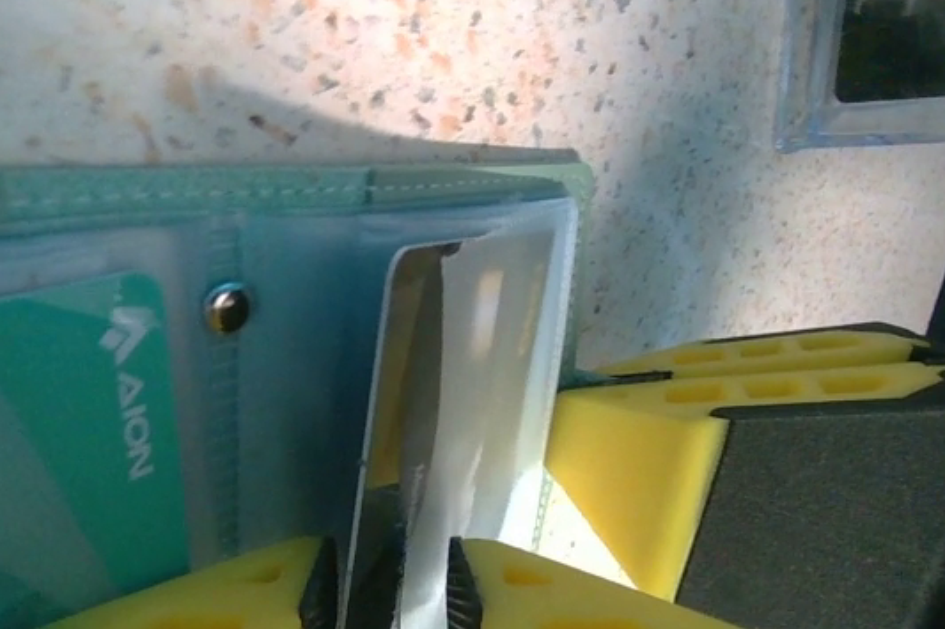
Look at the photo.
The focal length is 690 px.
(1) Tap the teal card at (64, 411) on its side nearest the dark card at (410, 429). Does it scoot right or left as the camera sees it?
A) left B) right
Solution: A
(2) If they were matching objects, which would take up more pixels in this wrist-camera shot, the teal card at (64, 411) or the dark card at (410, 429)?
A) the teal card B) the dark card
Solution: A
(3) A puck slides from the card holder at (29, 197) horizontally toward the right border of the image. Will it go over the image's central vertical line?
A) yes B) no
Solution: A
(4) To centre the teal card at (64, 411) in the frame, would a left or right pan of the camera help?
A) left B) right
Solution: A
